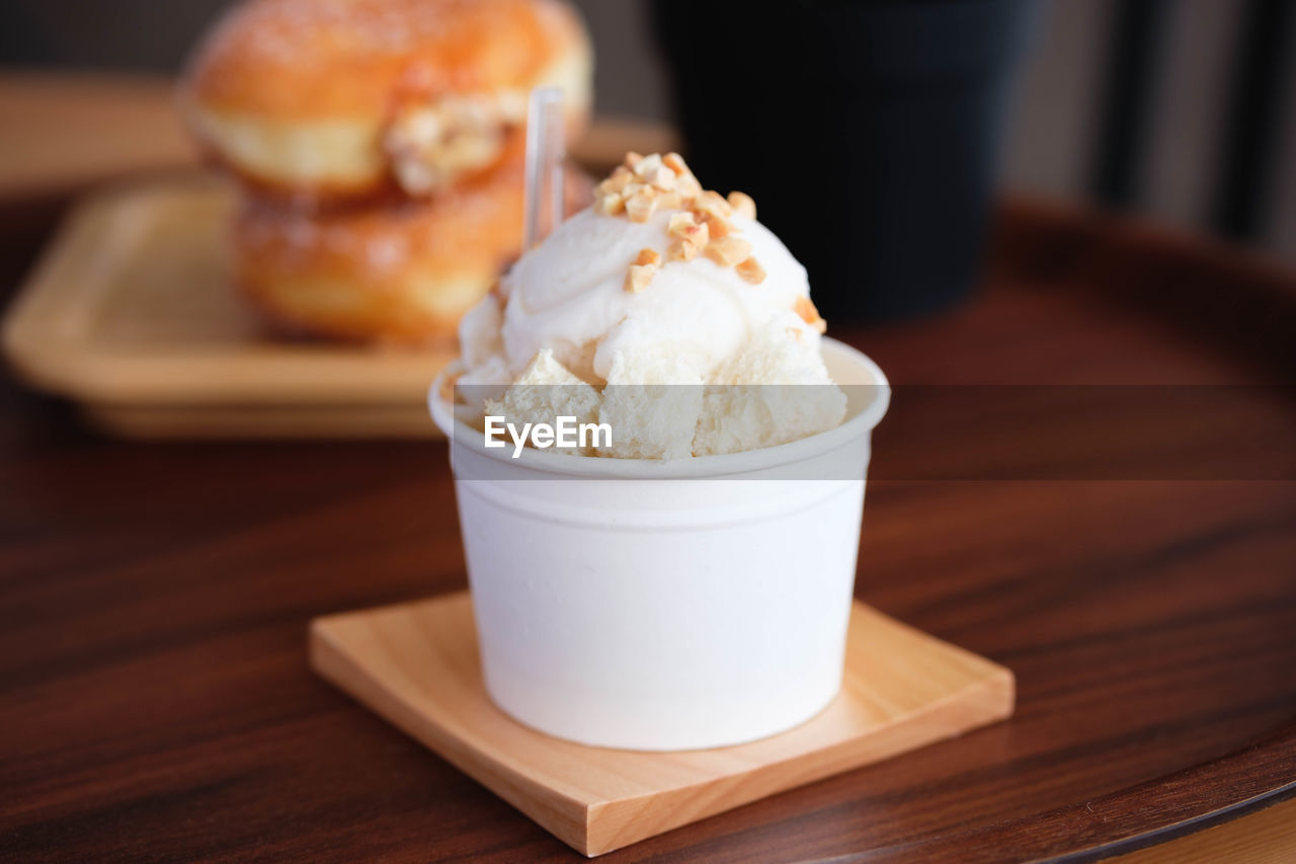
How far off is the white paper cup at pixel [666, 577] from the ice cream scoop at pixel [664, 319]? Tell me briefly.
Answer: Roughly 1.8 in in a straight line.
How far is the wooden square coaster at pixel [647, 784] located from the donut at pixel [385, 259]? Tell me briefly.
Answer: 10.1 in or so.
distance from camera to the ice cream scoop at pixel [664, 319]? Tell me briefly.
Answer: Around 14.2 in.
Range to the white paper cup at pixel [666, 577]? Answer in a sentence.
Answer: It's 14.2 in away.
Could you estimate how far the donut at pixel [385, 259] is from the camera? Tell me briefly.
Answer: About 22.9 in from the camera.
Of the wooden square coaster at pixel [647, 784] and the surface at [974, 380], which sits deeper in the scene? Tell me briefly.
Answer: Farther: the surface at [974, 380]
